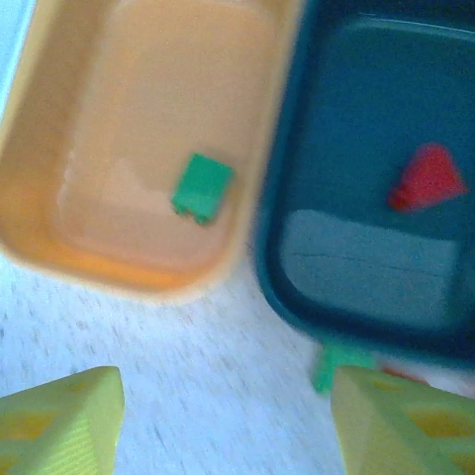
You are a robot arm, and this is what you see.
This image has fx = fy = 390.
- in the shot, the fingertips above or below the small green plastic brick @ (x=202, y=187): below
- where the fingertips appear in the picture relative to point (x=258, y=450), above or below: above
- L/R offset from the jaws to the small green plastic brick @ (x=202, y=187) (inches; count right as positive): -0.6
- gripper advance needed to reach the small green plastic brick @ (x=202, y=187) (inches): 7.2
